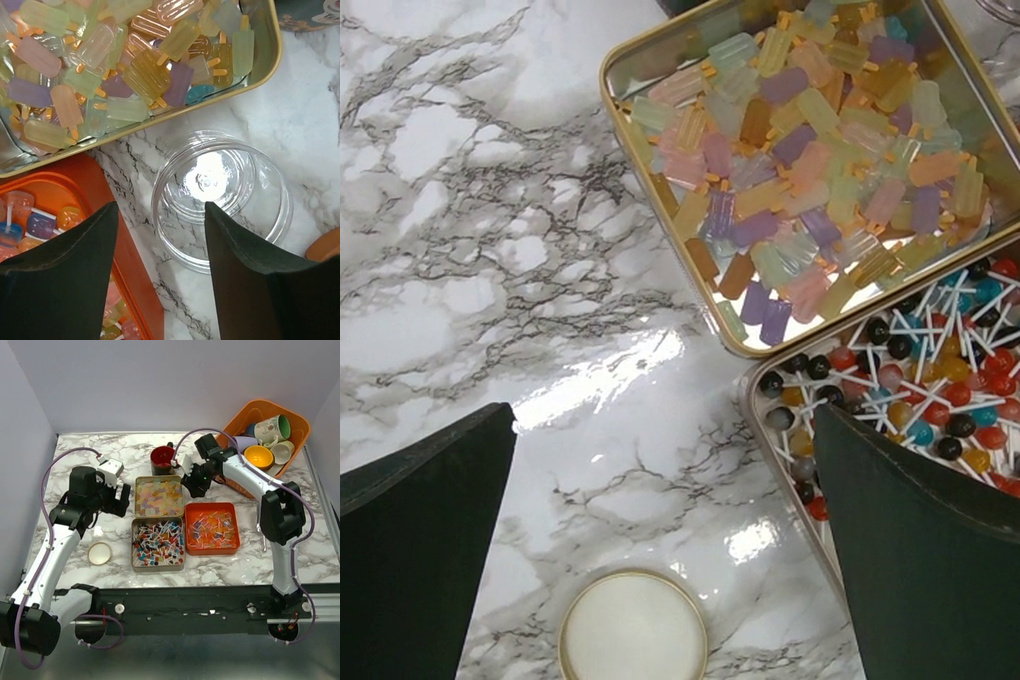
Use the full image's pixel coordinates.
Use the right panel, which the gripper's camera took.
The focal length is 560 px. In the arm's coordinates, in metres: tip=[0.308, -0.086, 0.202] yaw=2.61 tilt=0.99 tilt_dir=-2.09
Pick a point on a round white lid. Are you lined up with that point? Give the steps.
Round white lid: pixel (634, 627)
Where the gripper would land, going straight down: (676, 413)
Error right in the picture: about -0.026 m
Error up in the picture: about -0.124 m
Picture right, in the arm's axes = (cos(yaw), sin(yaw)) = (cos(2.61), sin(2.61)) = (-0.862, 0.507)
Picture up, in the arm's axes = (-sin(yaw), cos(yaw)) = (-0.507, -0.862)
Move = error right * picture right + error up * picture up = -0.026 * (-0.862, 0.507) + (-0.124) * (-0.507, -0.862) = (0.085, 0.094) m
New position = tip + move = (0.308, -0.086) + (0.085, 0.094) = (0.393, 0.008) m
Length of the move = sqrt(0.085^2 + 0.094^2) = 0.127 m
Lined up (within 0.02 m)? 0.127 >= 0.02, so no
